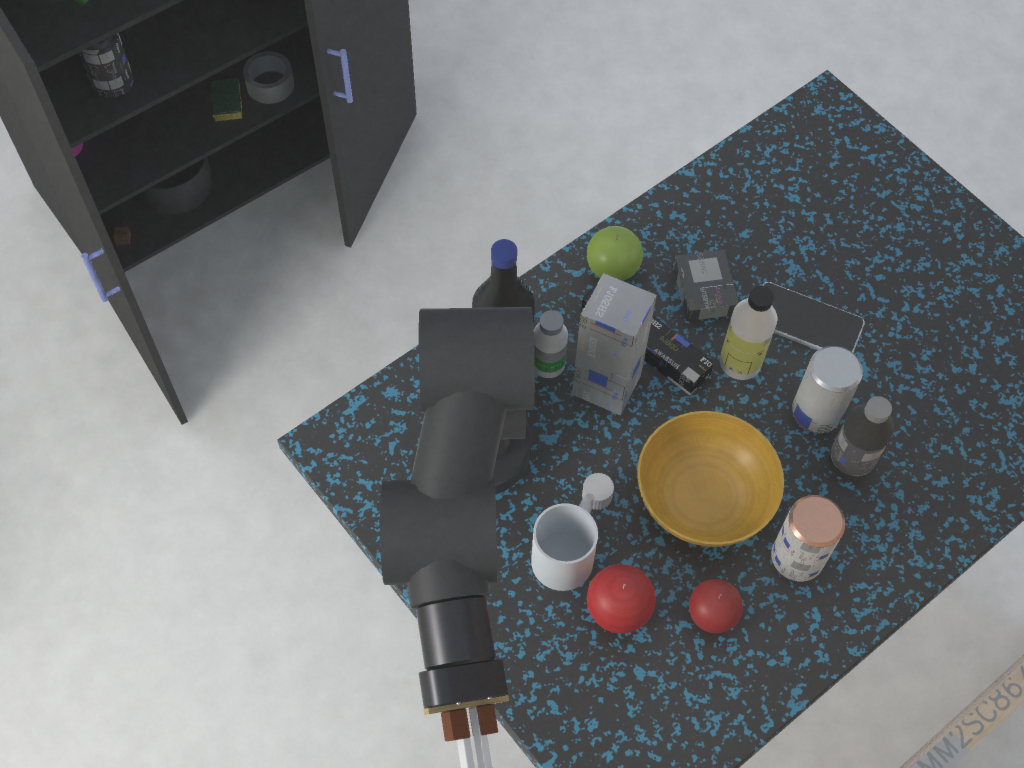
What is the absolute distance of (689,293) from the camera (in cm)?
186.9

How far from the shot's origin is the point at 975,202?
198.1cm

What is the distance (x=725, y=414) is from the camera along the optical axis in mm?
1745

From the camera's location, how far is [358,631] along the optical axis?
2545 mm

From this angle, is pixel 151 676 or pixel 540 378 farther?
pixel 151 676

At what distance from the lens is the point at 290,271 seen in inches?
114.88

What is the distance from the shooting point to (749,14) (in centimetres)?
328.0

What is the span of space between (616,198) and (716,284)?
46.29 inches

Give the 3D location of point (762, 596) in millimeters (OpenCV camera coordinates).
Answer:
(307, 261, 1693)

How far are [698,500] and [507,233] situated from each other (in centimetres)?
133.3

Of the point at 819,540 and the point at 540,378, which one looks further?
the point at 540,378

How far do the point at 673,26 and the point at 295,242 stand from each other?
1.049 m

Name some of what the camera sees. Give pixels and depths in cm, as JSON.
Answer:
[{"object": "cap", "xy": [599, 489], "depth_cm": 172.8}, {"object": "mug", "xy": [564, 543], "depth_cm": 171.9}]

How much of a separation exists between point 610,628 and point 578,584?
8.2 centimetres

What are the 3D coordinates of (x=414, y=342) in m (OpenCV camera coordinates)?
(-0.201, -0.085, 2.839)

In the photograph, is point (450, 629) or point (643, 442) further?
point (643, 442)

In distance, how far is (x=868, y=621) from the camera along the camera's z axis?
168.0 cm

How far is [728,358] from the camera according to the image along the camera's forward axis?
1.811m
